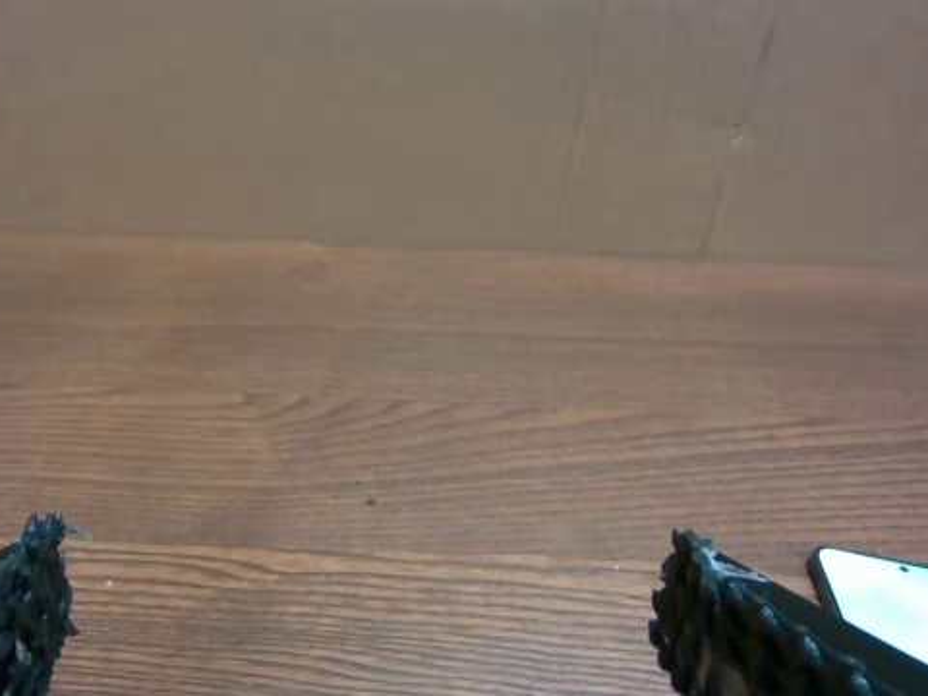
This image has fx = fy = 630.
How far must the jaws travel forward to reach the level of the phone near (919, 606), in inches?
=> 5.0 in
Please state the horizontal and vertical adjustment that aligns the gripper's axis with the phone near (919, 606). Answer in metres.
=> 0.242 m right / 0.151 m down
